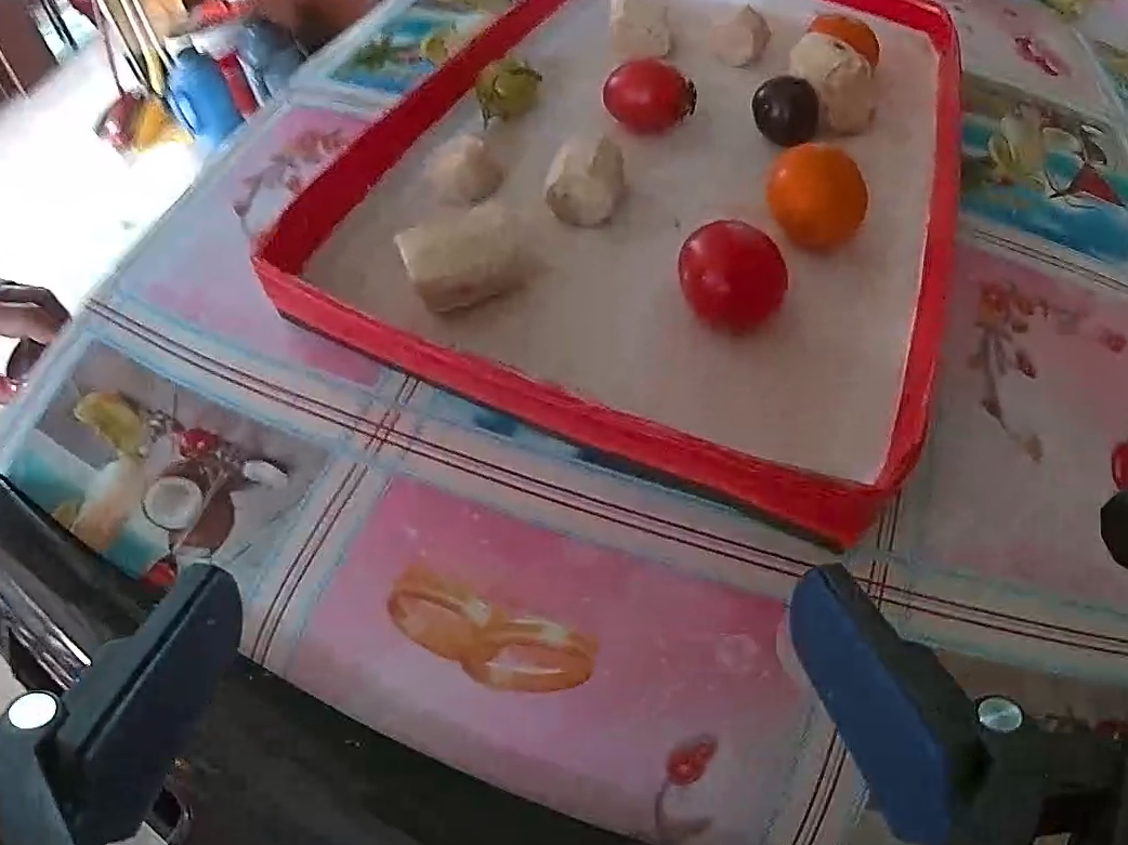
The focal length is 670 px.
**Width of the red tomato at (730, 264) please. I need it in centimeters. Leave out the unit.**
3.2

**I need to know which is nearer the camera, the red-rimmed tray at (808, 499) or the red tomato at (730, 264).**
red-rimmed tray

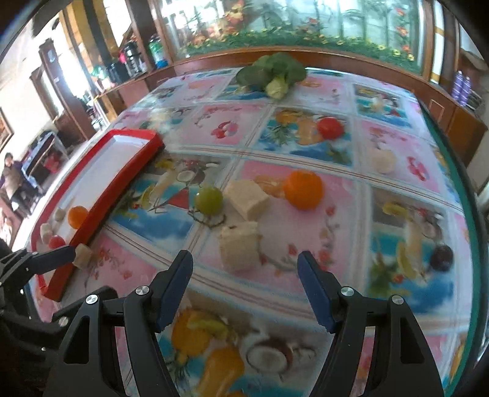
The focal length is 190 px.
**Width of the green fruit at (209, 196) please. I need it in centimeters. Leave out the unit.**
2.6

